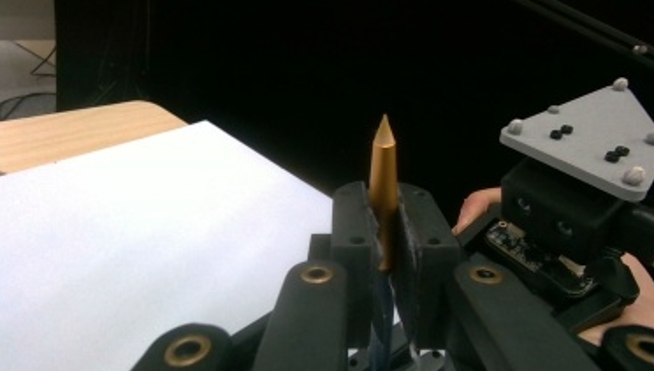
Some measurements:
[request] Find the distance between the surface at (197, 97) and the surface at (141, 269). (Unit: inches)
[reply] 44.6
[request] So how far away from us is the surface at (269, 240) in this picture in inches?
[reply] 14.9
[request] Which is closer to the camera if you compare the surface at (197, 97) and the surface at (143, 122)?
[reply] surface at (143, 122)
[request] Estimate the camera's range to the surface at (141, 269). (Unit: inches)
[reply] 11.7
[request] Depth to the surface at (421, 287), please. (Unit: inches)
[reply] 3.1
